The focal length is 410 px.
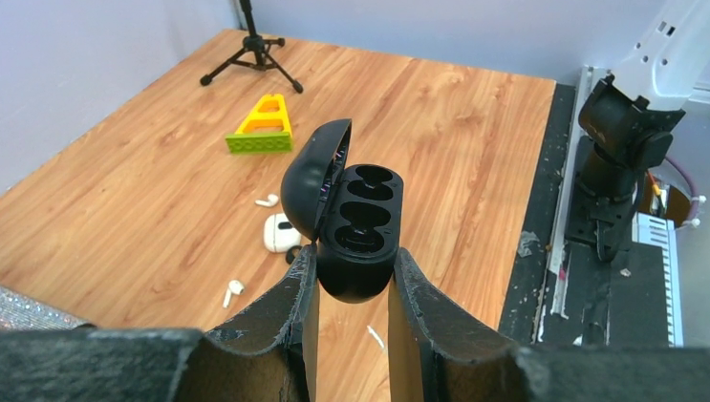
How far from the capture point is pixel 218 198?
0.572 meters

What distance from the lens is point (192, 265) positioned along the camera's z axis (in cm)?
49.6

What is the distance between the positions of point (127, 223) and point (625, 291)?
60.5 cm

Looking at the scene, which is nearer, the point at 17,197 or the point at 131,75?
the point at 17,197

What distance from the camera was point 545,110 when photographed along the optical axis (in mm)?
657

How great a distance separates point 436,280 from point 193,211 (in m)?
0.332

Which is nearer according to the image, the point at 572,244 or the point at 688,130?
the point at 572,244

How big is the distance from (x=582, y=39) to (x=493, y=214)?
0.406 metres

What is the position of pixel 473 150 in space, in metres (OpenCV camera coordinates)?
(0.173, -0.074, 0.603)

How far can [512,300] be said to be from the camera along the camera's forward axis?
1.448 ft

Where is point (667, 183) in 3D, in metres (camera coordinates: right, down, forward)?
(0.411, -0.023, 0.532)

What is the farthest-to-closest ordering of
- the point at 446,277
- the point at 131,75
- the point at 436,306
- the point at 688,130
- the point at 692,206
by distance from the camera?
the point at 131,75
the point at 688,130
the point at 692,206
the point at 446,277
the point at 436,306

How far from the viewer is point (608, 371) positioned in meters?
0.032

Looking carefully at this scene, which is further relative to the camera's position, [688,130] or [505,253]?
[688,130]

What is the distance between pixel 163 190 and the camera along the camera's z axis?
58.9 centimetres

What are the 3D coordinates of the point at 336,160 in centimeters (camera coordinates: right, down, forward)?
(-0.6, -1.3, 13.3)

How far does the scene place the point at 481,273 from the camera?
0.461 metres

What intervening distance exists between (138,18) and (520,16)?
673 millimetres

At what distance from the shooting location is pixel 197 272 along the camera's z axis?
19.23 inches

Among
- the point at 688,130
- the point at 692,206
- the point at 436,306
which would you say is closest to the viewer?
the point at 436,306

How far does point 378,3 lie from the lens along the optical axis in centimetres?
80.3

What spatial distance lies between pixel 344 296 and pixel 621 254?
458 mm

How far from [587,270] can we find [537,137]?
235 millimetres
